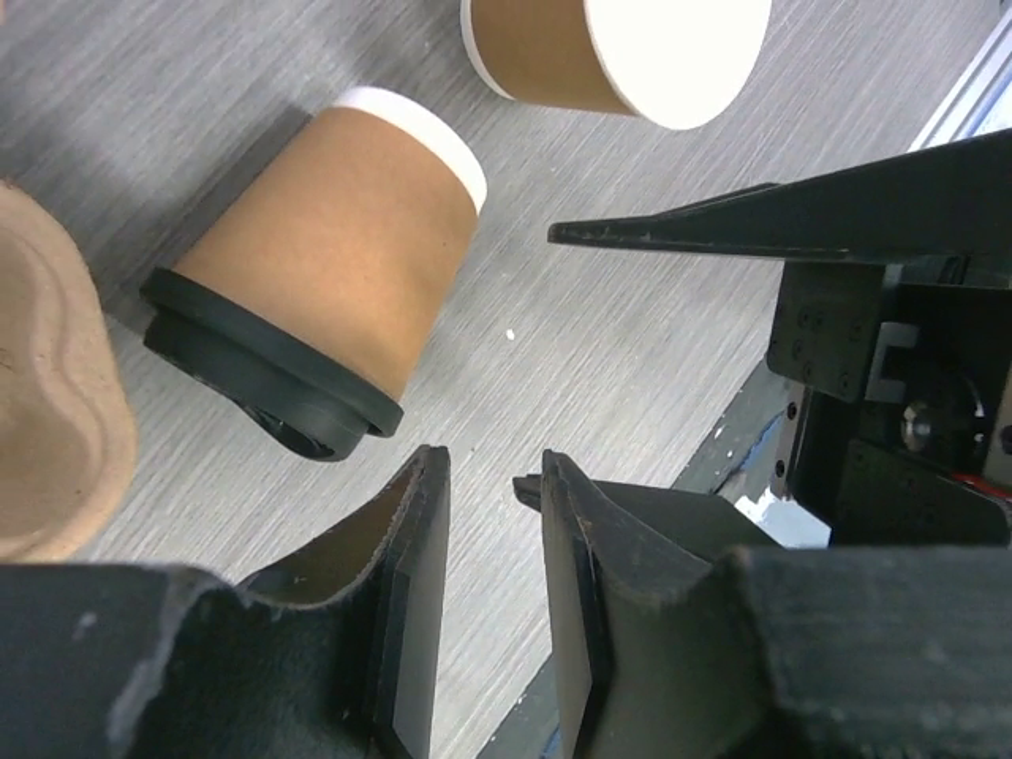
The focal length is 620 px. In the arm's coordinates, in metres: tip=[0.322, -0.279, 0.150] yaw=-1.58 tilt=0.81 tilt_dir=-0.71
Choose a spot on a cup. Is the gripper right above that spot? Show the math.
Cup: at (666, 62)
Where the gripper would land: (402, 404)
Gap right in the image ~ 0.091 m
Gap up in the image ~ 0.103 m
Image right, in the arm's axes = (cos(yaw), sin(yaw)) = (cos(-1.58), sin(-1.58)) = (-0.009, -1.000)
Image up, in the arm's axes = (-sin(yaw), cos(yaw)) = (1.000, -0.009)
Move = gap right * image right + gap up * image up = 0.091 * (-0.009, -1.000) + 0.103 * (1.000, -0.009) = (0.102, -0.092) m
Target = tip + move = (0.322, -0.279) + (0.102, -0.092) = (0.424, -0.371) m
Distance to move = sqrt(0.102**2 + (-0.092)**2) = 0.137 m
Lined up (within 0.02 m)? 0.137 >= 0.02, so no
